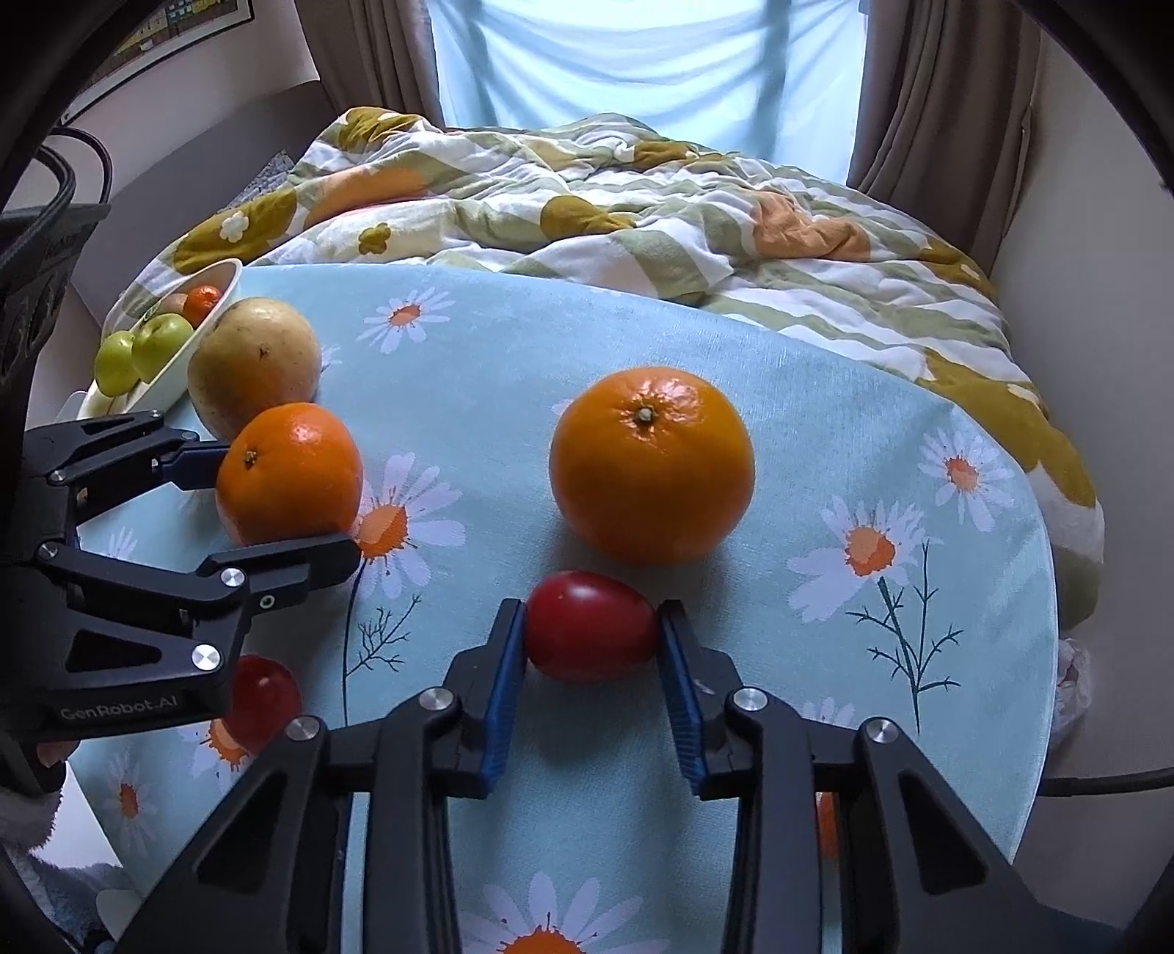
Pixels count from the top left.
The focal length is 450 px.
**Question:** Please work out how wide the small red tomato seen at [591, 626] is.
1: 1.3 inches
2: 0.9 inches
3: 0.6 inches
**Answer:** 1

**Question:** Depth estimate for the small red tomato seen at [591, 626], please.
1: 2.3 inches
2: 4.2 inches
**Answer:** 2

